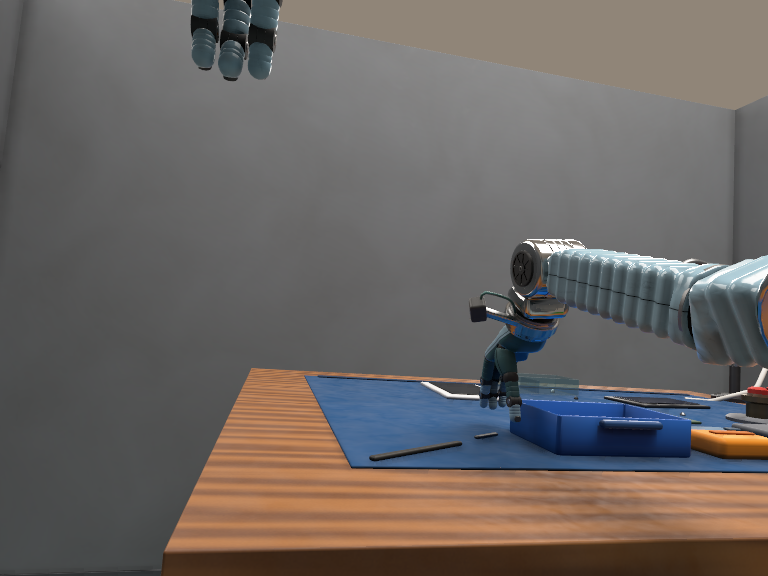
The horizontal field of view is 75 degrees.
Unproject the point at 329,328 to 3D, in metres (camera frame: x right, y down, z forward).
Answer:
(-0.185, 0.138, 1.688)

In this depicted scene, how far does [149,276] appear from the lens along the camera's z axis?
1576 mm

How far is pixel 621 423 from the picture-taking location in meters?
0.563

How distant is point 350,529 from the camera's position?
0.323 metres

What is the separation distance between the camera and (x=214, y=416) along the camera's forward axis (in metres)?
1.592

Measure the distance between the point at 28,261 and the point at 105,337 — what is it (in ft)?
1.048

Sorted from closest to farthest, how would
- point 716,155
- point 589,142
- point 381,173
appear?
point 381,173 → point 589,142 → point 716,155

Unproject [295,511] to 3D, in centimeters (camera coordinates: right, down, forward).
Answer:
(-6.2, 15.6, 34.7)

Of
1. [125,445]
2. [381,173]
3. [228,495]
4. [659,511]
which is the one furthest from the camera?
[381,173]

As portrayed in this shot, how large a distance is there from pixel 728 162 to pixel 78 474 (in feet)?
8.784

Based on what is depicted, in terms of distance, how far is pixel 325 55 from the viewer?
1.744m

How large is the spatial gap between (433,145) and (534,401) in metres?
1.317

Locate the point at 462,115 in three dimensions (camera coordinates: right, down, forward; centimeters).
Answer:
(29.1, -64.0, 184.2)

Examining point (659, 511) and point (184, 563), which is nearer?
point (184, 563)

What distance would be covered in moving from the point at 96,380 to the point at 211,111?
3.059 ft

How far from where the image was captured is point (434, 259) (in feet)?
5.853

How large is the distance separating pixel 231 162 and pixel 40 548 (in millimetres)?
1304

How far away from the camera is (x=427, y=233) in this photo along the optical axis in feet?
5.854

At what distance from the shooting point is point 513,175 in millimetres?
1871

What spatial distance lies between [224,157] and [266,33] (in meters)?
1.518

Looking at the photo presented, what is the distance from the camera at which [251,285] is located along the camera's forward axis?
1642 mm

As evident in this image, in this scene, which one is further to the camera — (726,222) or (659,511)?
(726,222)

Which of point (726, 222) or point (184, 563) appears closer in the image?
point (184, 563)
